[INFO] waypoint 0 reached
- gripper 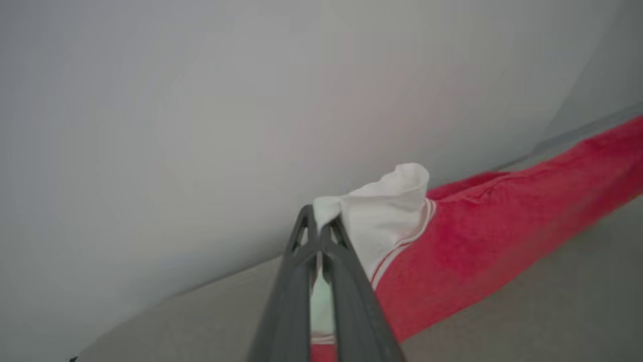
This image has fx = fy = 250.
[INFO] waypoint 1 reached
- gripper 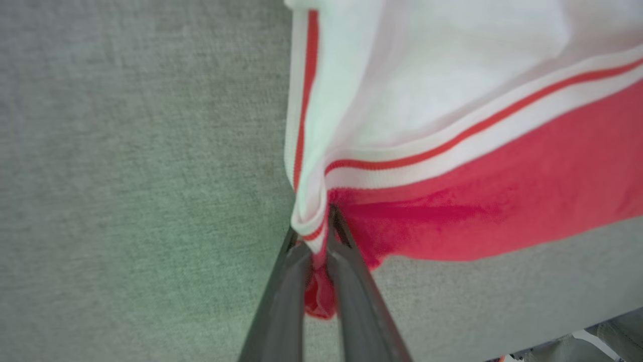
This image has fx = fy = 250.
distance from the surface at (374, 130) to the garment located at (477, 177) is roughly 1.9 in
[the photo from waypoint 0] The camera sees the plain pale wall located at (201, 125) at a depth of 11.8 in.
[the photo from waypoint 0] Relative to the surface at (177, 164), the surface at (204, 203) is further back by 2.0 in.
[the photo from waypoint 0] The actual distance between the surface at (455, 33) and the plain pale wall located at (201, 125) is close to 13.5 in.
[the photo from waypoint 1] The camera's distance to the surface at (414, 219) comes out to 3.9 in.
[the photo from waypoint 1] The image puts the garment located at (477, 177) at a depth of 3.8 in.
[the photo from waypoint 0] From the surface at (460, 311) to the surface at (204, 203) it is 14.6 in.
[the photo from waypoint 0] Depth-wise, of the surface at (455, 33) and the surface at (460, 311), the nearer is the surface at (460, 311).
